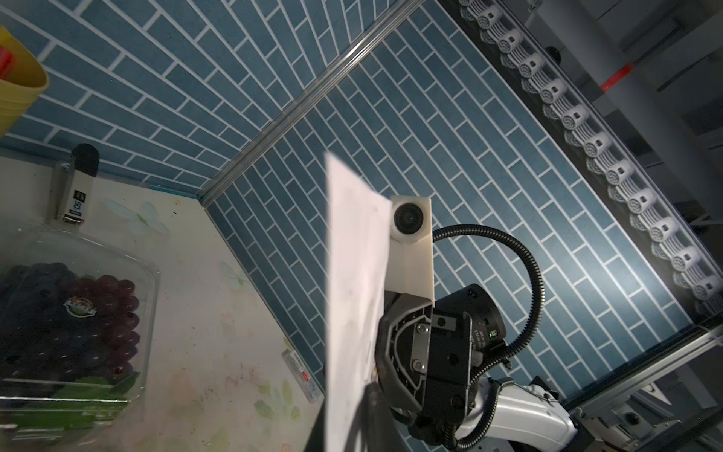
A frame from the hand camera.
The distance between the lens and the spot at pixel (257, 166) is 76.6 cm.
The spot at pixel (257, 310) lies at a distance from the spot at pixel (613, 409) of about 90.1 cm.
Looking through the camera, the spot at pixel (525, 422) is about 31.6 cm away.
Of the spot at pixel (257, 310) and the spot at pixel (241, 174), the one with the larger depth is the spot at pixel (241, 174).
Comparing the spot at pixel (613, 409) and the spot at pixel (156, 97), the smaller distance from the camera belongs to the spot at pixel (156, 97).
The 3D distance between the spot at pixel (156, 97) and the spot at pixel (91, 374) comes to 45.4 cm.
